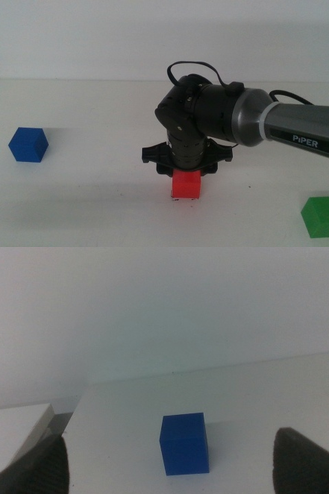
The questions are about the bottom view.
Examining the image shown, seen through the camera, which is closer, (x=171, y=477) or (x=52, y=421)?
(x=171, y=477)

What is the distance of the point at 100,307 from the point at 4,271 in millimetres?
171

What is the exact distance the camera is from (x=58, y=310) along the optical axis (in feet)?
1.974

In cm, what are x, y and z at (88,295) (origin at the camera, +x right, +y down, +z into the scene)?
(-13.1, -13.0, 58.8)

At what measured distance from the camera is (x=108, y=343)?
0.627m

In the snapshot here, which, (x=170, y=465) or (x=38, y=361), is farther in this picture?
(x=38, y=361)

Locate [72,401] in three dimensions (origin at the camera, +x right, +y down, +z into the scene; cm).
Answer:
(-18.8, 6.4, 68.5)

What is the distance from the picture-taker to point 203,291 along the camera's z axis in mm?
579

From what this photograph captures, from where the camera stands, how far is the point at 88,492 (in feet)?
1.288

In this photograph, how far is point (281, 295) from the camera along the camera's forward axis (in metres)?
0.578

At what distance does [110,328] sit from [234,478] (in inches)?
13.96

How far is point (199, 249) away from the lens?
549mm

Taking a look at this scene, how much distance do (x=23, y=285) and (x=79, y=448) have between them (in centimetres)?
30.4

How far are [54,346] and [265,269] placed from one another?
1.308 ft

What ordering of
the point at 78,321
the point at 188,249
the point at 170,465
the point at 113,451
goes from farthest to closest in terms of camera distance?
the point at 78,321 → the point at 188,249 → the point at 113,451 → the point at 170,465

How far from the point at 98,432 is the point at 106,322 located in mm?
206

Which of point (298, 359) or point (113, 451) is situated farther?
point (298, 359)

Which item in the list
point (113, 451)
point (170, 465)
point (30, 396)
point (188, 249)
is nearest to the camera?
point (170, 465)

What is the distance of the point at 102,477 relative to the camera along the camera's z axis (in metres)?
0.413

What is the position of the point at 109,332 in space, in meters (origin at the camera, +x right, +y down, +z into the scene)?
(-0.101, -0.070, 0.617)

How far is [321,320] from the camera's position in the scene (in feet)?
1.953

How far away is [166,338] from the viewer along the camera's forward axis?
0.619 metres

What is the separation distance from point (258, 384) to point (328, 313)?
0.585 ft
